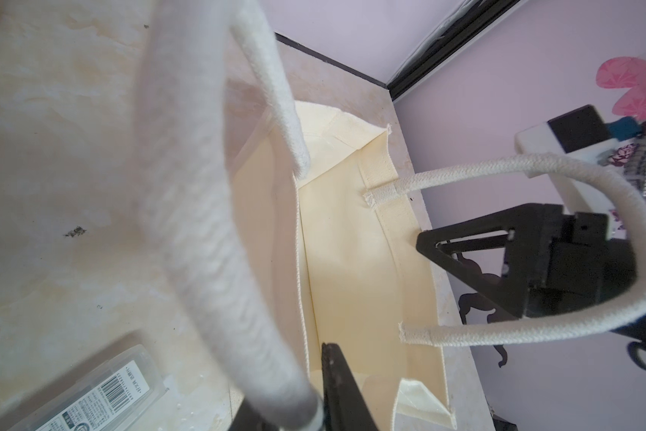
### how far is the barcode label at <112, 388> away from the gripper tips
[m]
0.181 m

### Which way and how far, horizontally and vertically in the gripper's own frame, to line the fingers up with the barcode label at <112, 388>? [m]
left by 0.139 m, down by 0.103 m

